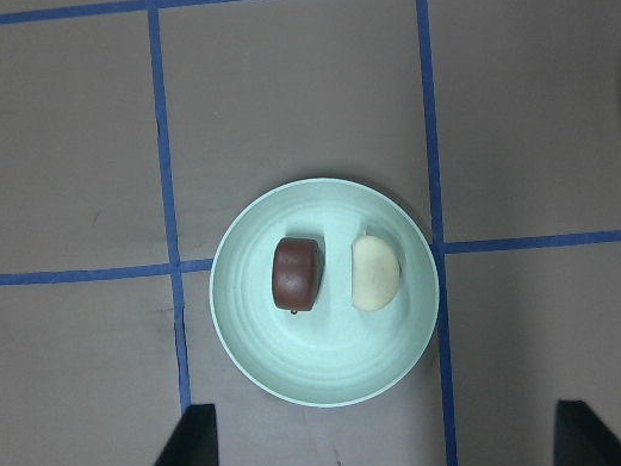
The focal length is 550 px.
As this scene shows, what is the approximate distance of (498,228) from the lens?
48.9 centimetres

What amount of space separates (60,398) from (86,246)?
0.150 metres

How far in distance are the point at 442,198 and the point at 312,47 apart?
0.180m

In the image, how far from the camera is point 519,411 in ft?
1.640

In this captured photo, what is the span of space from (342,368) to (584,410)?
1.255 feet

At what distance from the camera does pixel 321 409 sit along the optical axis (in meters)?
0.520

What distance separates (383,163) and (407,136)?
3.3 centimetres

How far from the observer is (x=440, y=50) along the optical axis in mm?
481

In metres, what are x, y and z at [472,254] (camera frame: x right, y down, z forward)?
(0.147, 0.019, 0.493)

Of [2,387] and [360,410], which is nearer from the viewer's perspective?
[360,410]

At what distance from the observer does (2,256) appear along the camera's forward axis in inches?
21.30

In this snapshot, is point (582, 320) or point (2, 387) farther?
point (2, 387)

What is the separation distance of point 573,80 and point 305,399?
37.0 centimetres

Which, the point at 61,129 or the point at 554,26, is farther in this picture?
the point at 61,129

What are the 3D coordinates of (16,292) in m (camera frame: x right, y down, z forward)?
(-0.280, 0.056, 0.542)

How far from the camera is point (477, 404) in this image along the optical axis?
50.4cm

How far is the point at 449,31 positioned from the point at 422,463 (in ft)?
1.295

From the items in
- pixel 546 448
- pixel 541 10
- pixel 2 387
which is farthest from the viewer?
pixel 2 387

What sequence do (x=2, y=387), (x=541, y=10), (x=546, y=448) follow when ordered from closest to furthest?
(x=541, y=10), (x=546, y=448), (x=2, y=387)

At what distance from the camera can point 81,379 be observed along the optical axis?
542mm

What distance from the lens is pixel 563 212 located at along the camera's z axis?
1.578ft

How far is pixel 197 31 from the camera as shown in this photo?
0.504m

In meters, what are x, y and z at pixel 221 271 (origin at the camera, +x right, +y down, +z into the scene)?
(-0.079, 0.034, 0.499)
